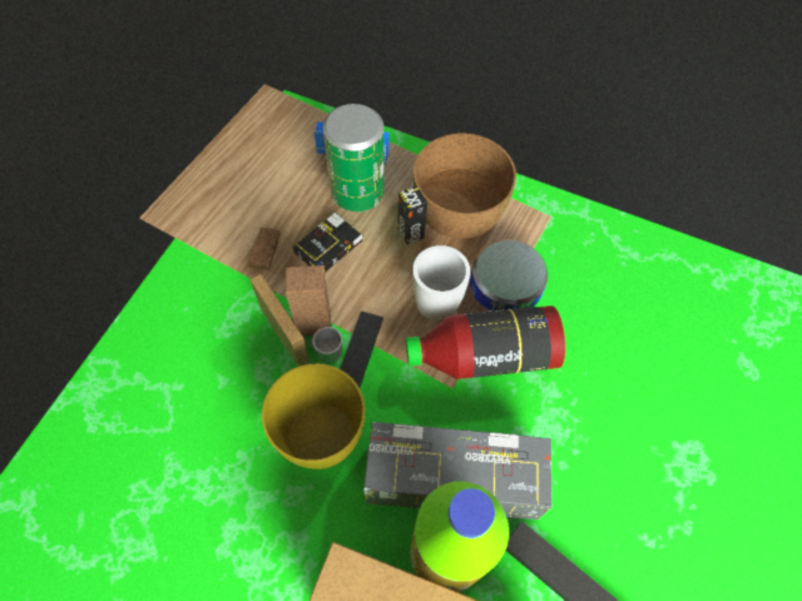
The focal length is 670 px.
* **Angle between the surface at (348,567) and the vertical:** 90°
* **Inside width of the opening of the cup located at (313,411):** 9.1cm
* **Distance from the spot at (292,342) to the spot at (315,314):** 4.7cm
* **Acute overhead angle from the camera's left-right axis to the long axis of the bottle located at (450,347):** 7°
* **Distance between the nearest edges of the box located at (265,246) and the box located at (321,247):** 2.2cm
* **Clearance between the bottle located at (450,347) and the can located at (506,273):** 1.0cm
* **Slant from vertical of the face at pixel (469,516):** 90°
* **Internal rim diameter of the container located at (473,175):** 11.4cm
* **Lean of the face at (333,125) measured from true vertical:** 89°
